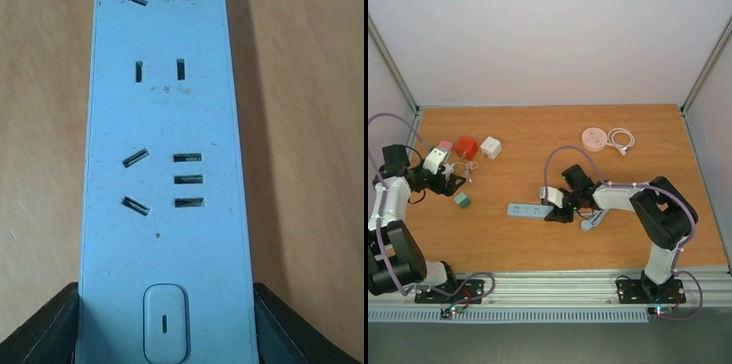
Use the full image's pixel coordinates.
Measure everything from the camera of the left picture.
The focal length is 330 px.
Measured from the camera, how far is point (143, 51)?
10.2cm

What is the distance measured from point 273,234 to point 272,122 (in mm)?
41

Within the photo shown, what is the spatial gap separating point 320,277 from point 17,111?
0.127m

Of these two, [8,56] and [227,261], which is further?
[8,56]

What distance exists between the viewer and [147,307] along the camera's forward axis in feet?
0.259

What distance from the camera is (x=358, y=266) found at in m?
0.107

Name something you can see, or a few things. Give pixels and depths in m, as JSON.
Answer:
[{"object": "socket strip", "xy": [166, 154], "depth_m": 0.092}]

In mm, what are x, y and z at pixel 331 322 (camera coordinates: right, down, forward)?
(46, 44, 102)

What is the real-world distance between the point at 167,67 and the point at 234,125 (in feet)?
0.091

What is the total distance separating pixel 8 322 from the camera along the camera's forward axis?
10.4 cm

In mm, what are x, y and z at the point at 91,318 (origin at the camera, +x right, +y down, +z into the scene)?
(-19, 29, 67)

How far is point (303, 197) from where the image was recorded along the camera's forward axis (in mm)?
114

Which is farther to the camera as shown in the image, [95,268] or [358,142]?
[358,142]

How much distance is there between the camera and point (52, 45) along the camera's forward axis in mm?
134

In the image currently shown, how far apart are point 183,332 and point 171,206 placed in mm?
31

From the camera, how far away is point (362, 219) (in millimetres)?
111

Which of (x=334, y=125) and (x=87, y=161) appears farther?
(x=334, y=125)

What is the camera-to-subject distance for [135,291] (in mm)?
80
